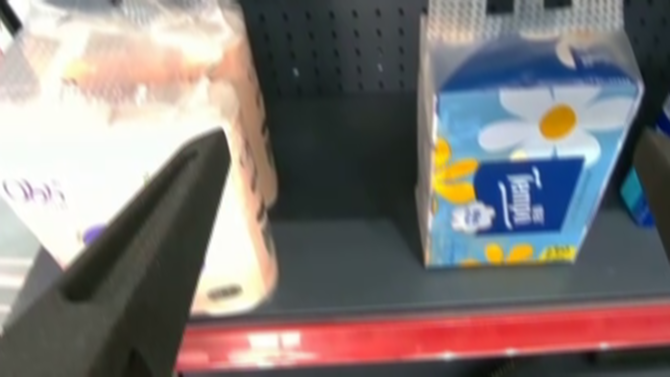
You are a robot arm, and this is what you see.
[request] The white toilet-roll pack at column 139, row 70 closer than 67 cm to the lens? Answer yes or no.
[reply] Yes.
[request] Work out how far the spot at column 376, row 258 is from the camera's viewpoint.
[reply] 48.4 cm.
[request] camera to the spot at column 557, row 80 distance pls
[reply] 31.9 cm.
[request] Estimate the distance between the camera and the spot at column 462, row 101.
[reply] 32.6 cm.
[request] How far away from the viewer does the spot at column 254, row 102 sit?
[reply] 44.5 cm.
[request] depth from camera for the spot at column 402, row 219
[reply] 50.9 cm.
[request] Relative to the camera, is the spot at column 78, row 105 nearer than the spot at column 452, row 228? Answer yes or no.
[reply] Yes.
